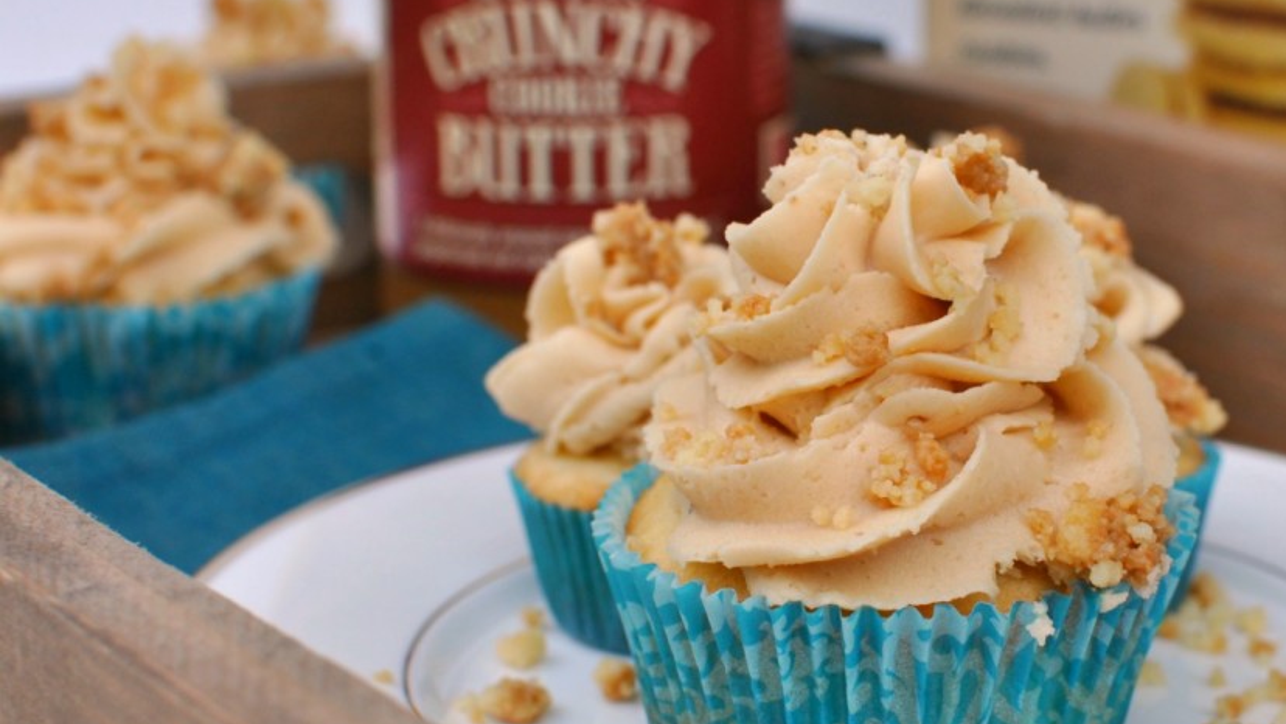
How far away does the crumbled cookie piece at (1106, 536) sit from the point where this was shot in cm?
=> The distance from the camera to the crumbled cookie piece at (1106, 536) comes out to 37.8 cm.
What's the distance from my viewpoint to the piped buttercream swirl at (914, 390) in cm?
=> The depth of the piped buttercream swirl at (914, 390) is 38.3 cm.
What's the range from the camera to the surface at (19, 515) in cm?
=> Measured from the camera, the surface at (19, 515) is 35.4 cm away.
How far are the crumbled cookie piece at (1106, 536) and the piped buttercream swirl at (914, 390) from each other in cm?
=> Measured in 3D, the distance from the crumbled cookie piece at (1106, 536) to the piped buttercream swirl at (914, 390) is 2.9 cm.
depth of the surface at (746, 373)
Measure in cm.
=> Seen from the camera, the surface at (746, 373) lies at a depth of 39.3 cm.
